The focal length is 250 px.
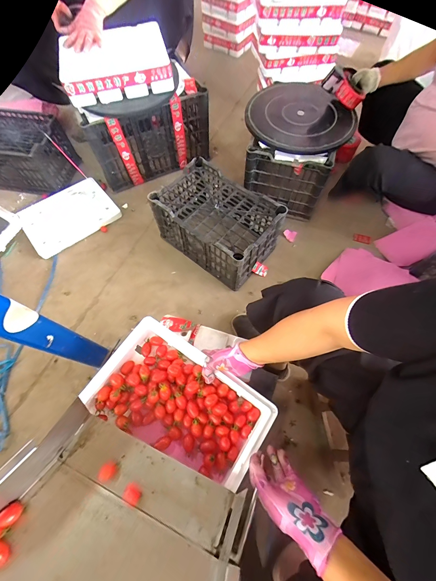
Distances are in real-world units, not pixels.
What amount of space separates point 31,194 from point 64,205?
0.196m

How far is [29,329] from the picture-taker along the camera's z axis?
0.449 metres

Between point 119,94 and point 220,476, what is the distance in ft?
3.620

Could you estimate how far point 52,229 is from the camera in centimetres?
101.1

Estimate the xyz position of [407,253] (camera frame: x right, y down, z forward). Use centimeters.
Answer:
(71.4, -13.9, 95.5)

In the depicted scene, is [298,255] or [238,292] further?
[298,255]

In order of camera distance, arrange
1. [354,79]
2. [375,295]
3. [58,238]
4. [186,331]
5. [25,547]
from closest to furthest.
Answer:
1. [375,295]
2. [25,547]
3. [186,331]
4. [354,79]
5. [58,238]

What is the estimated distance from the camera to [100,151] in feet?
3.087

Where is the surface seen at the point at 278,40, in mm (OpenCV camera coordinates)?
(238, -991, 1006)

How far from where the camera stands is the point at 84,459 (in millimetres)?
432

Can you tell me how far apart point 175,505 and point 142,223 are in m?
0.908

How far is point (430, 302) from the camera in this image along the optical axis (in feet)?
0.757

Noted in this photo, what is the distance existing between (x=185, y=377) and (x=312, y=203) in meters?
0.807

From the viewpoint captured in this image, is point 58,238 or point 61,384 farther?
point 58,238

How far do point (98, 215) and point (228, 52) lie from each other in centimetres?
121.2

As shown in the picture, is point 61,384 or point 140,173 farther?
point 140,173

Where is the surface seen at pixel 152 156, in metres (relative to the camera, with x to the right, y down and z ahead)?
(-0.274, -0.558, 1.058)

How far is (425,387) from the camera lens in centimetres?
24.1

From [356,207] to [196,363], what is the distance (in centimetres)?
83.1

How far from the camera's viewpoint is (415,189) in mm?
801

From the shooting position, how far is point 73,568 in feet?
1.146

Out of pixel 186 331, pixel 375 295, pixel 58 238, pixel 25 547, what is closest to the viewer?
pixel 375 295

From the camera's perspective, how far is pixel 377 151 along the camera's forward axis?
28.62 inches
